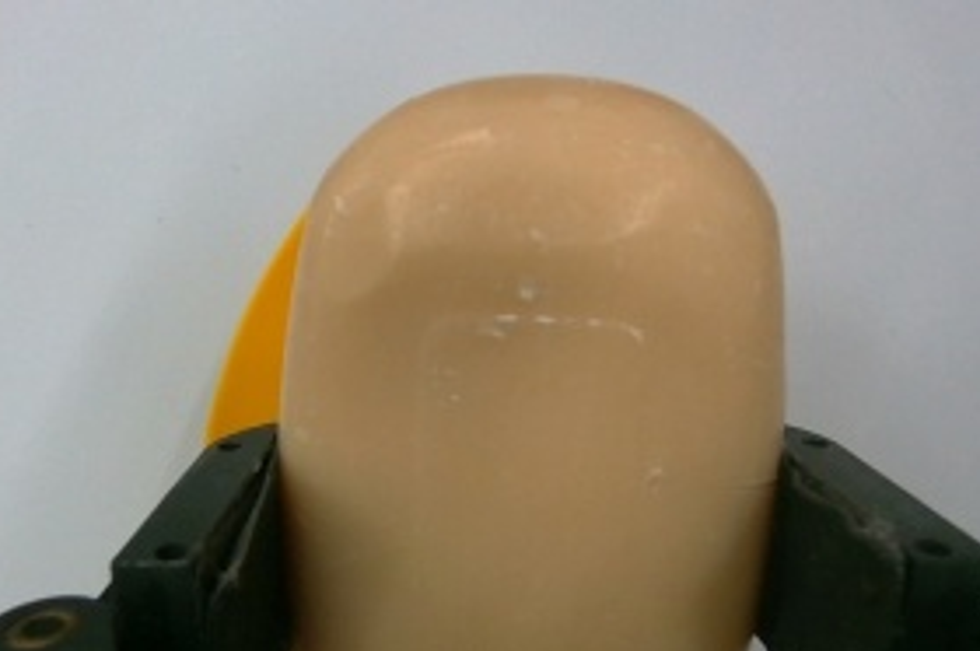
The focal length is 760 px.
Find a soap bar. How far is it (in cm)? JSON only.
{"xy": [530, 376], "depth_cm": 7.7}
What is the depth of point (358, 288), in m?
0.08
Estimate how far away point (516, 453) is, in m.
0.08
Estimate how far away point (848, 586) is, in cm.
7.5
